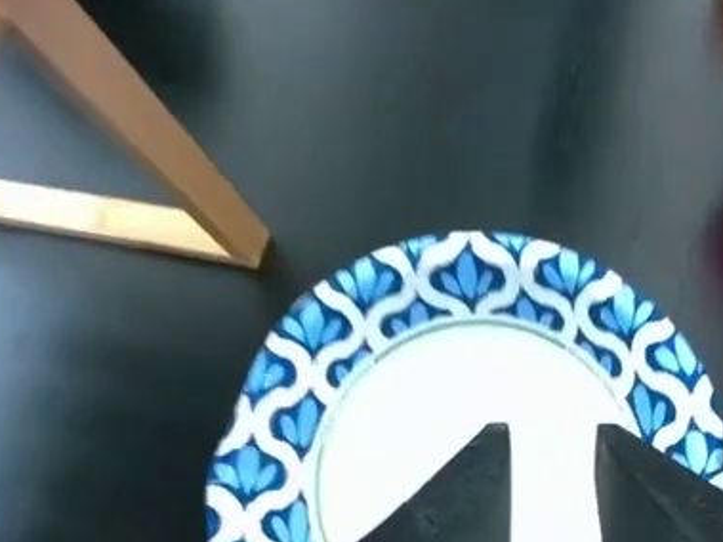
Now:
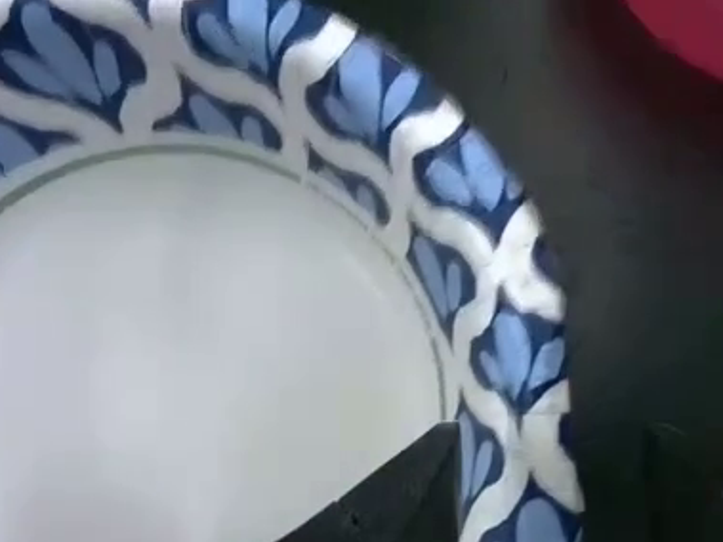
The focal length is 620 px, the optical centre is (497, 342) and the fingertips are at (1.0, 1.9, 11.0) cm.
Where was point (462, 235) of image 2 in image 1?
[670, 387]
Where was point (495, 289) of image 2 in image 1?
[688, 417]
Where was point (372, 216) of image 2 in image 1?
[607, 372]
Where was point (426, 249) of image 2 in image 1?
[642, 393]
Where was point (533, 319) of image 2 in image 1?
[709, 436]
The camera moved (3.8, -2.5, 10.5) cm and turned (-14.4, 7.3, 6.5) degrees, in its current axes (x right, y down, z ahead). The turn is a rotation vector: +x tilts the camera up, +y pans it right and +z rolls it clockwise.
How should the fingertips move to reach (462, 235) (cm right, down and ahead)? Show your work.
Same point in image 1: (670, 387)
Lens distortion: small
Corrected for the turn = (670, 387) rotated by (14.4, -7.3, -6.5) degrees = (584, 216)
Disparity in x = 584 - 462 = 122 px
Pixels from centre = 584 - 497 = 87 px
Depth = (focal length × move right - pixels from centre × move ahead) / disparity = (620 × 3.8 - 87 × 10.5) / 122 = (2356 - 913.5) / 122 = 1442.5 / 122 = 11.8 cm
Right of the camera = (x - centre x) × depth / focal length = (462 - 497) × 11.8 / 620 = -0.7 cm
Down from the camera = (y - centre y) × depth / focal length = (235 - 342) × 11.8 / 620 = -2.0 cm
Offset = (right, down, depth) - fingertips = (-0.7, -2.0, 11.8) - (1.0, 1.9, 11.0) = (-1.7, -3.9, 0.8) cm
Between the fingers? no
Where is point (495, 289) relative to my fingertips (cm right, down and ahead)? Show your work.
Same point in image 1: (688, 417)
Lens distortion: small
Corrected for the turn = (688, 417) rotated by (14.4, -7.3, -6.5) degrees = (603, 243)
Disparity in x = 603 - 495 = 108 px
Pixels from centre = 603 - 497 = 106 px
Depth = (focal length × move right - pixels from centre × move ahead) / disparity = (620 × 3.8 - 106 × 10.5) / 108 = (2356 - 1113) / 108 = 1243 / 108 = 11.5 cm
Right of the camera = (x - centre x) × depth / focal length = (495 - 497) × 11.5 / 620 = 0.0 cm
Down from the camera = (y - centre y) × depth / focal length = (289 - 342) × 11.5 / 620 = -1.0 cm
Offset = (right, down, depth) - fingertips = (0.0, -1.0, 11.5) - (1.0, 1.9, 11.0) = (-1.0, -2.9, 0.5) cm
Between the fingers? no
